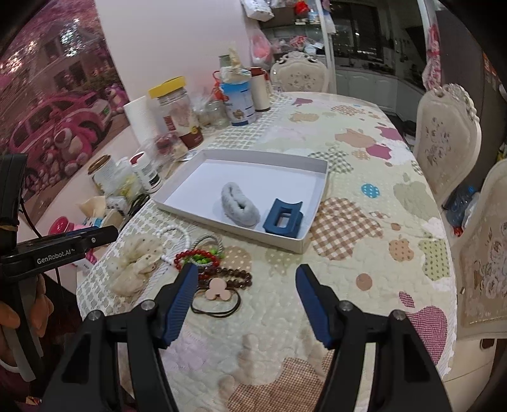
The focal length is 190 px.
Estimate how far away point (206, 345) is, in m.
0.212
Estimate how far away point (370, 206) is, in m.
0.303
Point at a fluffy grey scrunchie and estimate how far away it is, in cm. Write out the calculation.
Pixel: (236, 205)
Opposite edges: (222, 188), (253, 225)
Apparent size = sqrt((253 - 222)**2 + (225 - 188)**2) = 48 px
Physical size ~ 8.4 cm
Depth = focal length * physical size / apparent size = 190 * 8.4 / 48 = 33.2 cm
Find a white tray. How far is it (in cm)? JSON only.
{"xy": [266, 176], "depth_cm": 41.5}
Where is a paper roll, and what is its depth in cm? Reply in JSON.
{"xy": [141, 118], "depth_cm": 49.5}
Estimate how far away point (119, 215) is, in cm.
43.0
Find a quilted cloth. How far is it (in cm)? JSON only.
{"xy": [379, 246], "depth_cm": 24.8}
